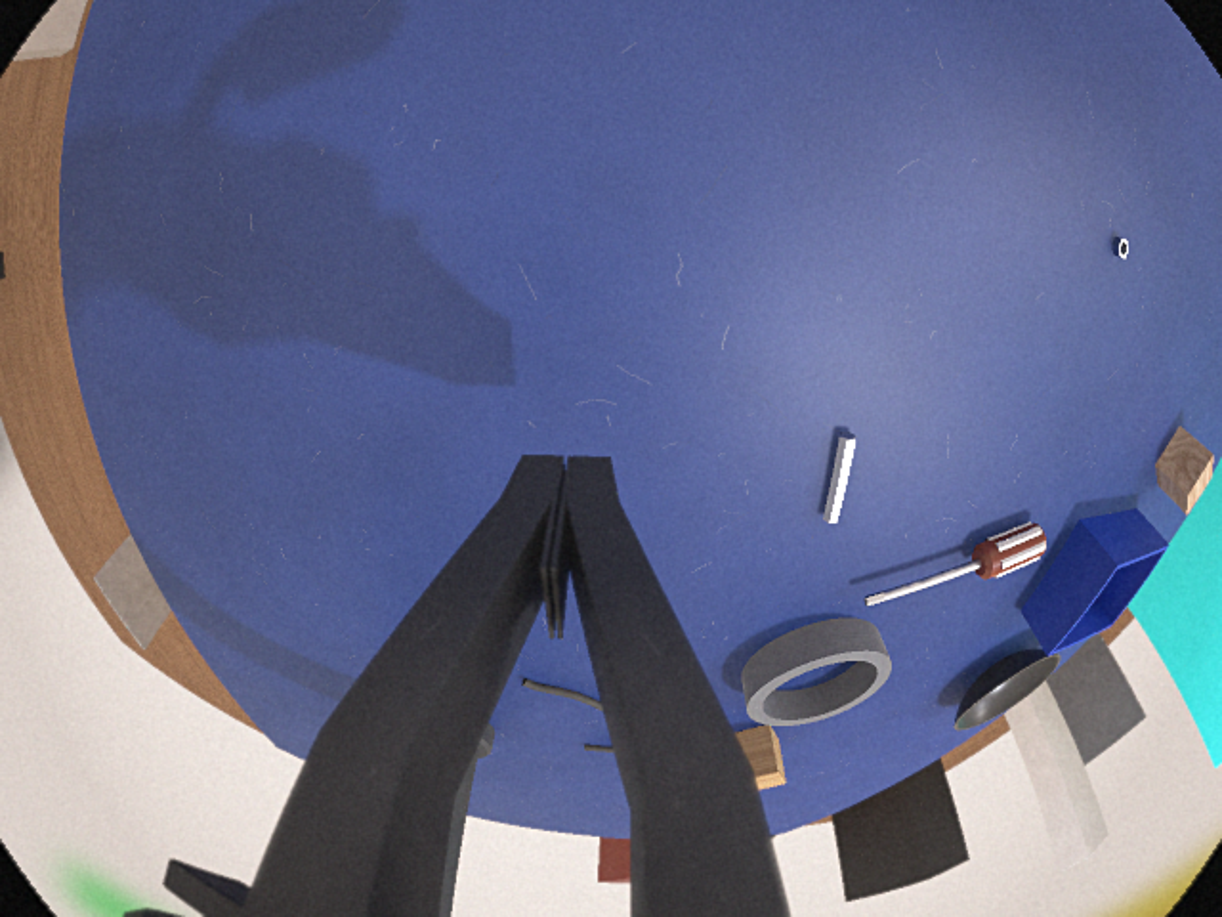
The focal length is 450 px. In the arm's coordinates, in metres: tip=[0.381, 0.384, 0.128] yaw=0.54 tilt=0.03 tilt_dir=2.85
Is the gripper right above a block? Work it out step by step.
Block: pixel (762, 755)
Spot straight below the gripper: (584, 404)
Error right in the image ≈ 0.136 m
Error up in the image ≈ -0.271 m
Image right, in the arm's axes = (cos(yaw), sin(yaw)) = (cos(0.54), sin(0.54)) = (0.858, 0.514)
Image up, in the arm's axes = (-sin(yaw), cos(yaw)) = (-0.514, 0.858)
Move = error right × image right + error up × image up = 0.136 × (0.858, 0.514) + (-0.271) × (-0.514, 0.858) = (0.256, -0.163) m
Goal = tip + move = (0.381, 0.384) + (0.256, -0.163) = (0.637, 0.221) m
Length of the move = √(0.256² + (-0.163)²) = 0.303 m
Lined up (within 0.02 m)? 0.303 ≥ 0.02, so no
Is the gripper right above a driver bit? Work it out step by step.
Driver bit: pixel (839, 476)
Spot straight below the gripper: (584, 404)
Error right in the image ≈ 0.102 m
Error up in the image ≈ -0.023 m
Image right, in the arm's axes = (cos(yaw), sin(yaw)) = (cos(0.54), sin(0.54)) = (0.858, 0.514)
Image up, in the arm's axes = (-sin(yaw), cos(yaw)) = (-0.514, 0.858)
Move = error right × image right + error up × image up = 0.102 × (0.858, 0.514) + (-0.023) × (-0.514, 0.858) = (0.099, 0.033) m
Goal = tip + move = (0.381, 0.384) + (0.099, 0.033) = (0.480, 0.417) m
Length of the move = √(0.099² + 0.033²) = 0.104 m
Lined up (within 0.02 m)? 0.104 ≥ 0.02, so no
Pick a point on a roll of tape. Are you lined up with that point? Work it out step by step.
Roll of tape: pixel (810, 654)
Spot straight below the gripper: (584, 404)
Error right in the image ≈ 0.122 m
Error up in the image ≈ -0.130 m
Image right, in the arm's axes = (cos(yaw), sin(yaw)) = (cos(0.54), sin(0.54)) = (0.858, 0.514)
Image up, in the arm's axes = (-sin(yaw), cos(yaw)) = (-0.514, 0.858)
Move = error right × image right + error up × image up = 0.122 × (0.858, 0.514) + (-0.130) × (-0.514, 0.858) = (0.171, -0.049) m
Goal = tip + move = (0.381, 0.384) + (0.171, -0.049) = (0.552, 0.335) m
Length of the move = √(0.171² + (-0.049)²) = 0.178 m
Lined up (within 0.02 m)? 0.178 ≥ 0.02, so no
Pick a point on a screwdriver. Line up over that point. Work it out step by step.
Screwdriver: pixel (986, 560)
Spot straight below the gripper: (584, 404)
Error right in the image ≈ 0.215 m
Error up in the image ≈ -0.067 m
Image right, in the arm's axes = (cos(yaw), sin(yaw)) = (cos(0.54), sin(0.54)) = (0.858, 0.514)
Image up, in the arm's axes = (-sin(yaw), cos(yaw)) = (-0.514, 0.858)
Move = error right × image right + error up × image up = 0.215 × (0.858, 0.514) + (-0.067) × (-0.514, 0.858) = (0.219, 0.053) m
Goal = tip + move = (0.381, 0.384) + (0.219, 0.053) = (0.600, 0.437) m
Length of the move = √(0.219² + 0.053²) = 0.225 m
Lined up before the move (within 0.02 m)? 0.225 ≥ 0.02, so no
